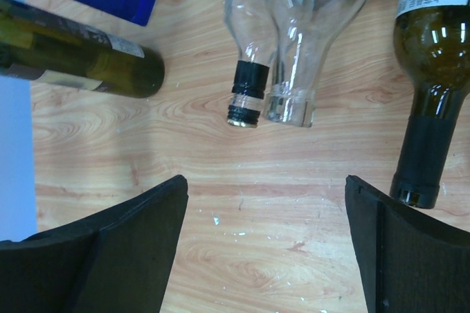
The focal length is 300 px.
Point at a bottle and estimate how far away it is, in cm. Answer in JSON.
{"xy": [46, 49], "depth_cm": 29.3}
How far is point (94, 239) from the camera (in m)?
0.075
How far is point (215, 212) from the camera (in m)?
0.384
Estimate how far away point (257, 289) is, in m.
0.354
